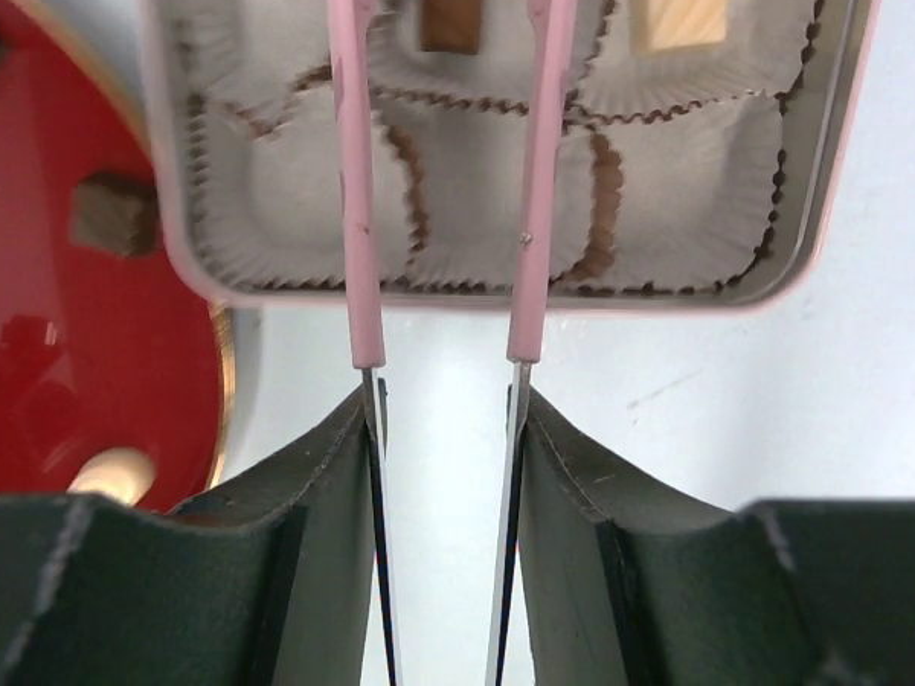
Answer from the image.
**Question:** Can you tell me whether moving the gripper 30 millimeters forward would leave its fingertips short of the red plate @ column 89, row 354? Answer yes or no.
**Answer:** Yes.

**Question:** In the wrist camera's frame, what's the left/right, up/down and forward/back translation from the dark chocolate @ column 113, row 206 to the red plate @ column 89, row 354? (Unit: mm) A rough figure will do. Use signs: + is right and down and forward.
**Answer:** -32, 54, 38

